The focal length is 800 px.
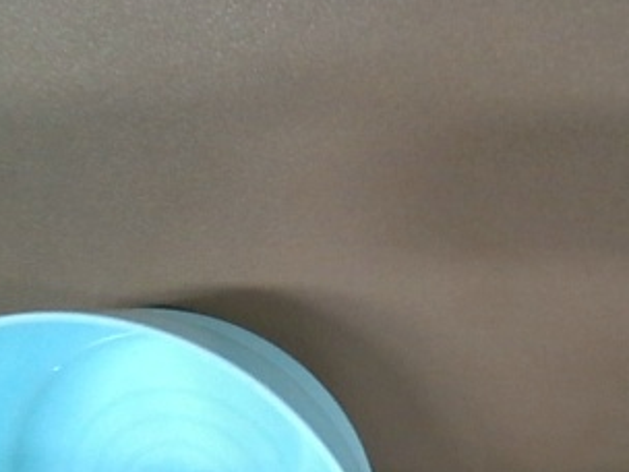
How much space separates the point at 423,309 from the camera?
0.570 ft

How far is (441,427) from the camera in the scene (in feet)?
0.583

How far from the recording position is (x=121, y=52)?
0.176m

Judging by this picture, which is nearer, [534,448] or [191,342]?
[191,342]

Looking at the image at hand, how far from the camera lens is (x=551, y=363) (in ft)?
0.560

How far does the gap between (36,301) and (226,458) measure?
0.056 m

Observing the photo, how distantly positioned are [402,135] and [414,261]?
27mm

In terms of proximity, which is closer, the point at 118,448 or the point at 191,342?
the point at 191,342

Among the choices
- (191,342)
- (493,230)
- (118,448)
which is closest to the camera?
(191,342)

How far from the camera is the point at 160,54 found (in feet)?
0.574

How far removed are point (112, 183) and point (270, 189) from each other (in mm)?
34

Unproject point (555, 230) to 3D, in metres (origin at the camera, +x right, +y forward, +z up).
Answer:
(0.051, 0.166, 0.001)

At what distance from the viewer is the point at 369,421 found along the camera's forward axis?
0.181m

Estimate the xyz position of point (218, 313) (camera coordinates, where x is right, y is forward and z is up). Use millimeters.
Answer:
(-21, 183, -18)

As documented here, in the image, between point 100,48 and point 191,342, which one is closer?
point 191,342

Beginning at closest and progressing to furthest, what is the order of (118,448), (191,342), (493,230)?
1. (191,342)
2. (493,230)
3. (118,448)

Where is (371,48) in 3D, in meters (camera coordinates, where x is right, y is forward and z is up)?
(0.012, 0.167, 0.038)

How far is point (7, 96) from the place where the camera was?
0.183 metres

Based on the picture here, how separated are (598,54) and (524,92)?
0.054ft

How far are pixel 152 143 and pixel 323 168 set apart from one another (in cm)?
3.7

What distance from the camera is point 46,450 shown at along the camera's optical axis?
0.194 metres

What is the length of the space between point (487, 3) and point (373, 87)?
28mm

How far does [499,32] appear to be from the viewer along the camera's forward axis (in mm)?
162
